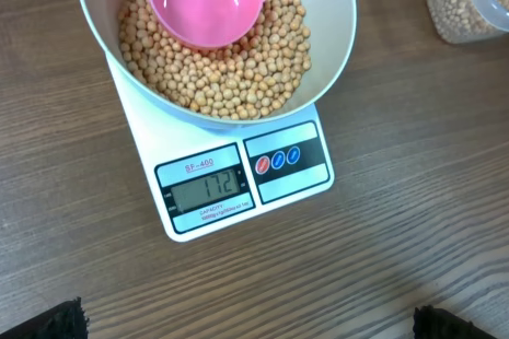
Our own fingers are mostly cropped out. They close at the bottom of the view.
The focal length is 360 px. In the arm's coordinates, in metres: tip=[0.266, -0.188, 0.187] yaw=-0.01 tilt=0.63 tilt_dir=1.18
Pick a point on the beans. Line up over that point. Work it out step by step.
Beans: pixel (226, 81)
Going straight down, the gripper lands at: (193, 268)
Gap right in the image ≈ 0.014 m
Gap up in the image ≈ 0.136 m
Image right, in the arm's axes = (cos(yaw), sin(yaw)) = (cos(-0.01), sin(-0.01)) = (1.000, -0.010)
Image up, in the arm's axes = (-sin(yaw), cos(yaw)) = (0.010, 1.000)
Move = gap right * image right + gap up * image up = 0.014 * (1.000, -0.010) + 0.136 * (0.010, 1.000) = (0.015, 0.136) m
New position = tip + move = (0.266, -0.188) + (0.015, 0.136) = (0.281, -0.052) m
Distance to move = sqrt(0.015^2 + 0.136^2) = 0.137 m
Lined up to begin with (within 0.02 m)? 0.137 >= 0.02, so no
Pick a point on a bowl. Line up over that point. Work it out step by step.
Bowl: pixel (339, 55)
Going straight down, the gripper lands at: (193, 268)
Gap right in the image ≈ 0.081 m
Gap up in the image ≈ 0.144 m
Image right, in the arm's axes = (cos(yaw), sin(yaw)) = (cos(-0.01), sin(-0.01)) = (1.000, -0.010)
Image up, in the arm's axes = (-sin(yaw), cos(yaw)) = (0.010, 1.000)
Move = gap right * image right + gap up * image up = 0.081 * (1.000, -0.010) + 0.144 * (0.010, 1.000) = (0.082, 0.143) m
New position = tip + move = (0.266, -0.188) + (0.082, 0.143) = (0.348, -0.045) m
Distance to move = sqrt(0.082^2 + 0.143^2) = 0.165 m
Lined up to begin with (within 0.02 m)? 0.165 >= 0.02, so no
